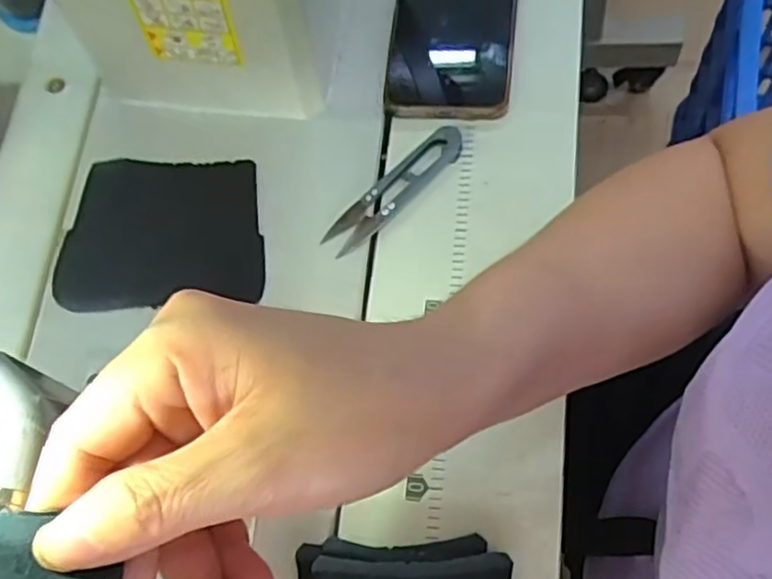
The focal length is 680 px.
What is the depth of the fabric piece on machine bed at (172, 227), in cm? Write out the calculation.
Opposite edges: (58, 252), (265, 252)
Physical span ~ 12.0 cm
Apparent span = 265 - 58 = 207 px
Depth = focal length * physical span / apparent span = 680 * 12.0 / 207 = 39.4 cm
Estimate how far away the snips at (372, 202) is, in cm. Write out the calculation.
Opposite edges: (321, 243), (454, 125)
Physical span ~ 10.3 cm
Apparent span = sqrt((454 - 321)**2 + (243 - 125)**2) = 178 px
Depth = focal length * physical span / apparent span = 680 * 10.3 / 178 = 39.3 cm
